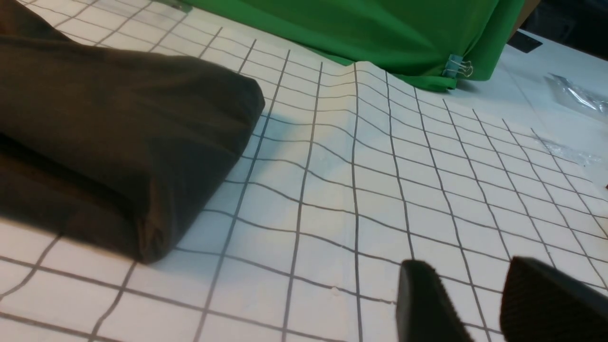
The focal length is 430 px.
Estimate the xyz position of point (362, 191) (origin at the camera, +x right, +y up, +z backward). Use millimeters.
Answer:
(45, -11, -390)

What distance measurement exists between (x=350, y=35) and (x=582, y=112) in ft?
1.532

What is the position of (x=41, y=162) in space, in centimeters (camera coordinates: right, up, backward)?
(-16.4, 1.0, -26.1)

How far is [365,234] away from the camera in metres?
0.346

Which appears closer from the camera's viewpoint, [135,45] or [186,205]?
[186,205]

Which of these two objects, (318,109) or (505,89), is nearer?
(318,109)

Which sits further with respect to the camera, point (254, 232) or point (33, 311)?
point (254, 232)

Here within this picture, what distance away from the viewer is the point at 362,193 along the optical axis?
38.9 cm

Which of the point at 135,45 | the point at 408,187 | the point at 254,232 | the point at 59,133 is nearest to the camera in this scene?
the point at 59,133

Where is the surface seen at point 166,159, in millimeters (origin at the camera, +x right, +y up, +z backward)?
(-93, 12, -276)

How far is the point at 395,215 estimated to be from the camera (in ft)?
1.234

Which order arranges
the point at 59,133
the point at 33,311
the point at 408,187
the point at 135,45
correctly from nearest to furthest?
1. the point at 33,311
2. the point at 59,133
3. the point at 408,187
4. the point at 135,45

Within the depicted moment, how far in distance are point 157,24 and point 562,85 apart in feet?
2.577

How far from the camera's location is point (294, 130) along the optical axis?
0.439 metres

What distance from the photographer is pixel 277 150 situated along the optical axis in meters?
0.402

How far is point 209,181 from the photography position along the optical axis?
0.305 m

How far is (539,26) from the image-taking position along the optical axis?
142.7cm

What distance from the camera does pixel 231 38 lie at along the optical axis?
57.7cm

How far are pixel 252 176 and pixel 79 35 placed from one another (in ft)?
0.889

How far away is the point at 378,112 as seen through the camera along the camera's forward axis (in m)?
0.513

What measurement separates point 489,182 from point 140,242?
365mm

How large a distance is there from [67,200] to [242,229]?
0.111m

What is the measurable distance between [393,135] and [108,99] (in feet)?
0.985
